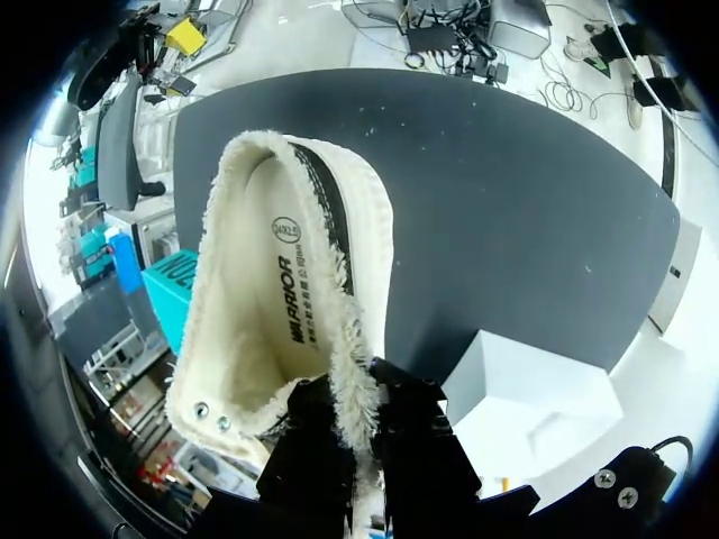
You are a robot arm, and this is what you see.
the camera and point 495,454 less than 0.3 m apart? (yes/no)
No
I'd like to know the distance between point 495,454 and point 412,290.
0.493 m
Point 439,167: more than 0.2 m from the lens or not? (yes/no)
Yes
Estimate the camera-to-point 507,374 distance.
0.276 m
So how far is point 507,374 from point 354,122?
0.420 m
